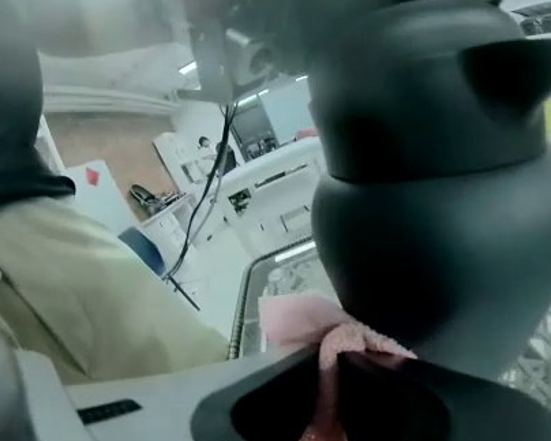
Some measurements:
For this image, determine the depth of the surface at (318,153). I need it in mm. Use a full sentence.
The surface at (318,153) has a depth from the camera of 881 mm.
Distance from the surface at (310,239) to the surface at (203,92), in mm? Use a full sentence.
A straight line from the surface at (203,92) to the surface at (310,239) would be 334 mm long.
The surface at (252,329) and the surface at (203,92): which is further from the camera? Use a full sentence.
Comparing the surface at (203,92) and the surface at (252,329), the more distant object is the surface at (252,329).
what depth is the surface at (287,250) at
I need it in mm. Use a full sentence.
From the viewpoint of this photo, the surface at (287,250) is 420 mm away.
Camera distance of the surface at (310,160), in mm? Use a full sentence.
The range from the camera to the surface at (310,160) is 896 mm.
